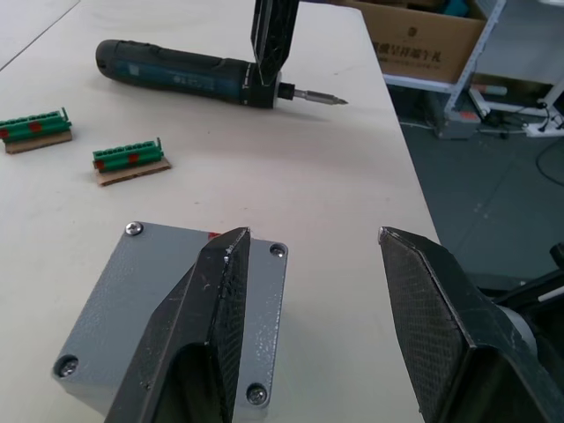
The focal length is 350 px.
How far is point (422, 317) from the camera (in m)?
0.070
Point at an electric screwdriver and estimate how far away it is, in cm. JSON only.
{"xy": [129, 62], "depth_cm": 30.9}
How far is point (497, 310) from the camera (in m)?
0.060
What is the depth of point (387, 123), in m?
0.348
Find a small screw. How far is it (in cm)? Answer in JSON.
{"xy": [134, 228], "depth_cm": 15.8}
